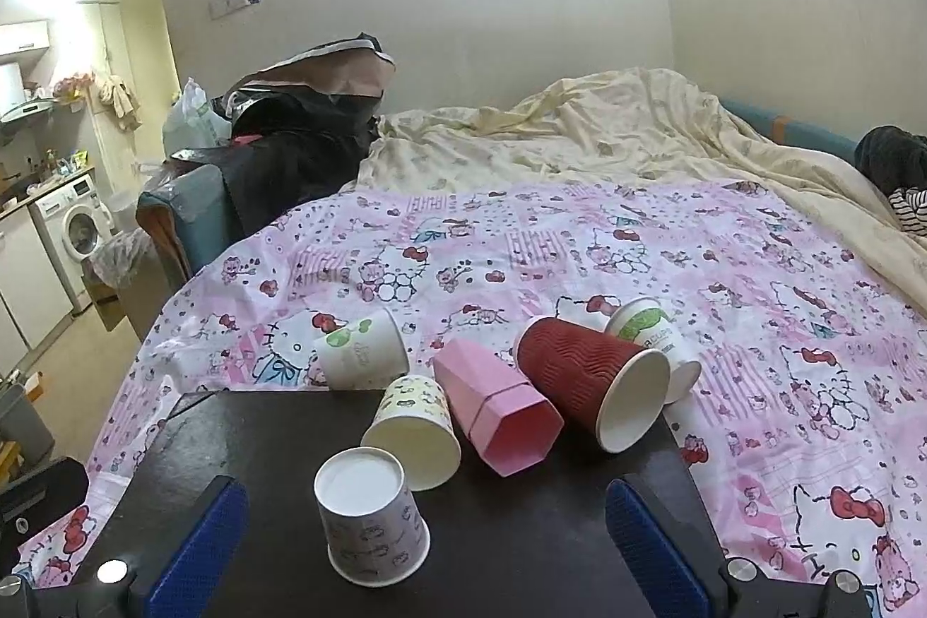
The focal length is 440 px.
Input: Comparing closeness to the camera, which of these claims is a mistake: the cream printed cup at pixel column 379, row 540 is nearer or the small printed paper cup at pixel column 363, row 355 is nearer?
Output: the small printed paper cup is nearer
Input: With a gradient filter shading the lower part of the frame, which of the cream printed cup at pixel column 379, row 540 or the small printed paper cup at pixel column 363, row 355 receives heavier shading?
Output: the cream printed cup
